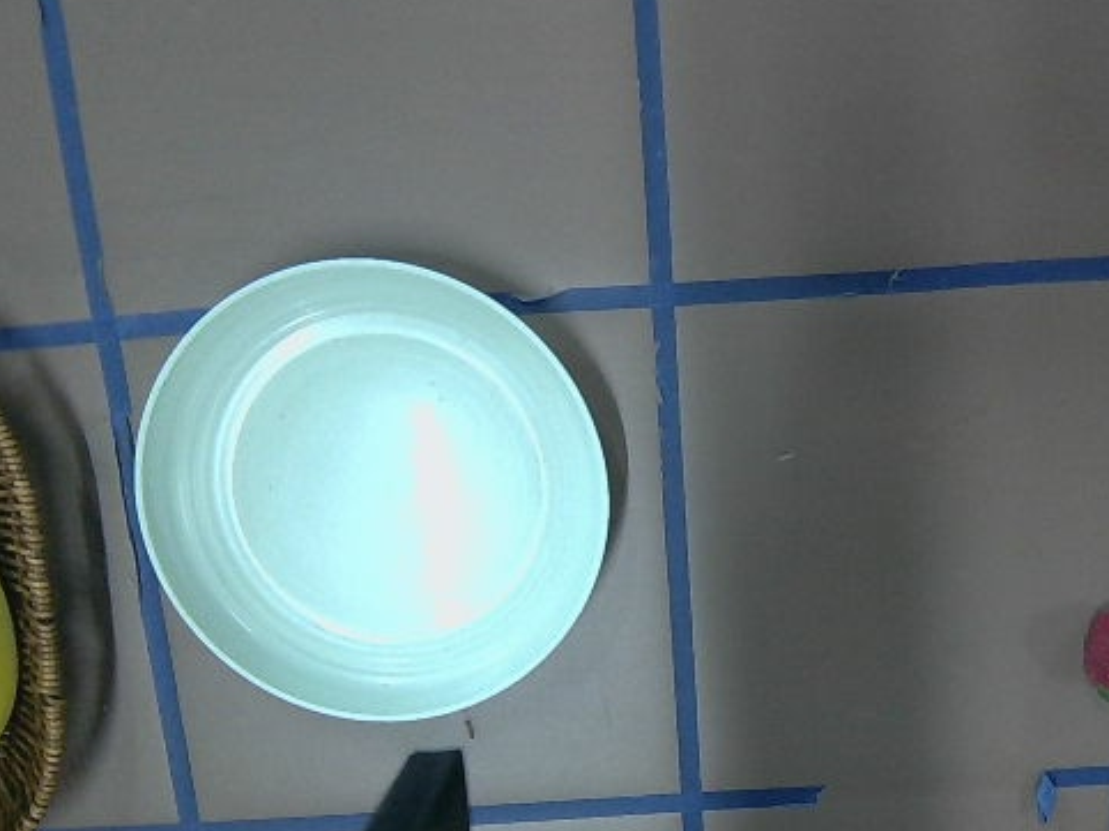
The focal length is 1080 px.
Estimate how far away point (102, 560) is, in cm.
48.0
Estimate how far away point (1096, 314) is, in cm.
46.6
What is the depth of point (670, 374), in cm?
46.7
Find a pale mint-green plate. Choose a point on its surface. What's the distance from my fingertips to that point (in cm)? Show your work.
Where the fingertips would meet: at (788, 775), depth ≈ 15.9 cm
Pale mint-green plate: at (373, 493), depth ≈ 47.1 cm
Forward = object depth − fingertip depth = 47.1 − 15.9 = 31.2 cm
Right of the fingertips ≈ -15.9 cm
Down from the fingertips ≈ -4.7 cm
Distance = √(forward² + right² + down²) = √(31.2² + (-15.9)² + (-4.7)²) = 35.3 cm
